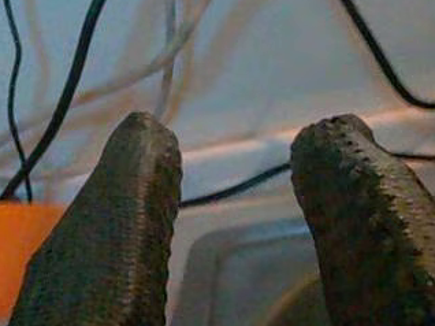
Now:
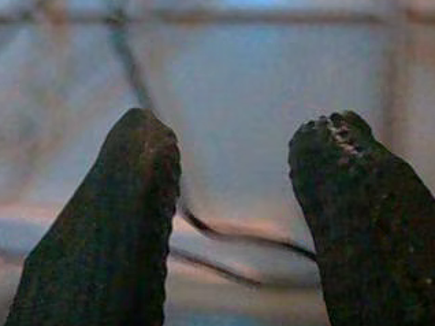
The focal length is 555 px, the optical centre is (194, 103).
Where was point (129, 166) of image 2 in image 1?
on the gripper
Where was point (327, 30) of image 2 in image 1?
out of view
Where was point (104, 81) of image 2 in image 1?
out of view
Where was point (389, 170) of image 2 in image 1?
on the gripper
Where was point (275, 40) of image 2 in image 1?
out of view
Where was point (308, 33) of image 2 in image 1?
out of view
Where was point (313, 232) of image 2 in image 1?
on the gripper
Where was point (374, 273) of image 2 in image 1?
on the gripper
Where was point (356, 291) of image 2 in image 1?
on the gripper
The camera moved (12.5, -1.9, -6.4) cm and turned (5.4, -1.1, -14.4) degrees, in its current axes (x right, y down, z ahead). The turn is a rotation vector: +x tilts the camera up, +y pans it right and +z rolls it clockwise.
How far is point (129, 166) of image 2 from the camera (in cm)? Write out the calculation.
In image 1: it moves with the camera, so can't triangulate
Depth by eye ~ 8.0 cm
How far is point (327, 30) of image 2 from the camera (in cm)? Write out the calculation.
In image 1: out of view, so can't triangulate
Depth by eye ~ 40.3 cm
